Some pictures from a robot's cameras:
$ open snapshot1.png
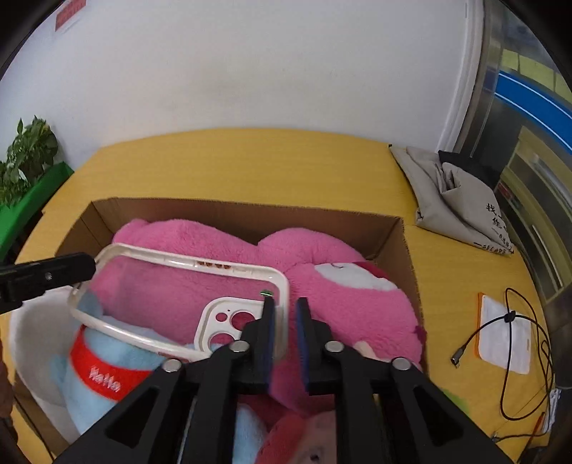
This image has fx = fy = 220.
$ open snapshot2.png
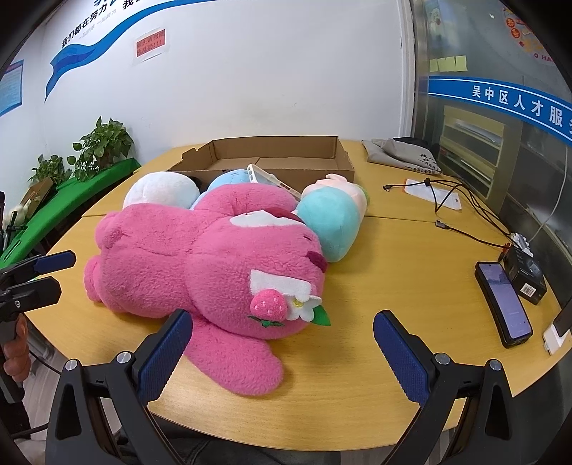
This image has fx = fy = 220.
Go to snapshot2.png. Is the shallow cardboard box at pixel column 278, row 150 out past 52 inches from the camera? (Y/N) N
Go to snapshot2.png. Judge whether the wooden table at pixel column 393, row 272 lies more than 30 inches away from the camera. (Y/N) N
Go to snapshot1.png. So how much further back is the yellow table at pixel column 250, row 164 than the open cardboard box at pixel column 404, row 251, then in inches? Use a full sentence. Subtracting the depth of the open cardboard box at pixel column 404, row 251 from that of the yellow table at pixel column 250, row 164 gives 9.8 inches.
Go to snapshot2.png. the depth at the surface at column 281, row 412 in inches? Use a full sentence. Along the camera's viewing axis, the surface at column 281, row 412 is 6.5 inches out.
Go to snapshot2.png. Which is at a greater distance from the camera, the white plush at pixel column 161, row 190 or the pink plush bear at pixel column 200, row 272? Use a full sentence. Of the white plush at pixel column 161, row 190 and the pink plush bear at pixel column 200, row 272, the camera is farther from the white plush.
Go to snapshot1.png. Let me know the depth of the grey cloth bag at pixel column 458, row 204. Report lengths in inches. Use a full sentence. As far as I can tell, the grey cloth bag at pixel column 458, row 204 is 13.1 inches from the camera.
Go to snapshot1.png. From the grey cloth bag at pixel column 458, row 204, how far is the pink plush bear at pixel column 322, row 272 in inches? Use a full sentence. Measured in 3D, the distance from the grey cloth bag at pixel column 458, row 204 to the pink plush bear at pixel column 322, row 272 is 14.8 inches.
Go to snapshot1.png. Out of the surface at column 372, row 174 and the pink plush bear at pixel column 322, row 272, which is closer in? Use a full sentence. Of the surface at column 372, row 174 and the pink plush bear at pixel column 322, row 272, nearest the camera position is the pink plush bear at pixel column 322, row 272.
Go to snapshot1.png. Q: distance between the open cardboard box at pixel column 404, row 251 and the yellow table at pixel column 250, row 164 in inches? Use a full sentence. Measured point to point, the open cardboard box at pixel column 404, row 251 and the yellow table at pixel column 250, row 164 are 14.4 inches apart.
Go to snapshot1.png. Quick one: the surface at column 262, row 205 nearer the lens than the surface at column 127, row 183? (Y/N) Y
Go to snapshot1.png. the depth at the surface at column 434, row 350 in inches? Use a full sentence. The depth at the surface at column 434, row 350 is 8.3 inches.
